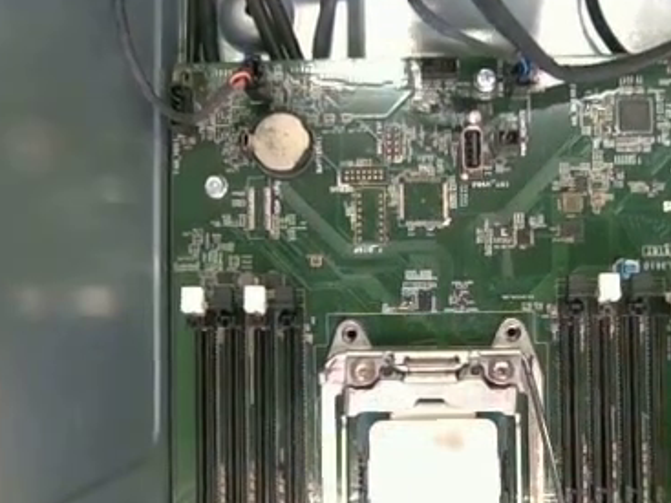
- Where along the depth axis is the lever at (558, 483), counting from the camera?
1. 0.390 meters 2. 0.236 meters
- 2. 0.236 meters
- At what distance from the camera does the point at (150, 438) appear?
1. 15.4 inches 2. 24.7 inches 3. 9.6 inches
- 3. 9.6 inches
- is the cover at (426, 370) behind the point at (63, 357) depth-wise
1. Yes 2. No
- 1. Yes
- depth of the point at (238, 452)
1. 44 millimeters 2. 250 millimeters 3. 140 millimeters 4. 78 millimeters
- 2. 250 millimeters
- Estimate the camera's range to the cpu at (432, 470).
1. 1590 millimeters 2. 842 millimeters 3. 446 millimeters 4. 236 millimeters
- 4. 236 millimeters
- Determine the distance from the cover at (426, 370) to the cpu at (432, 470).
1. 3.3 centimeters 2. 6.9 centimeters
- 1. 3.3 centimeters
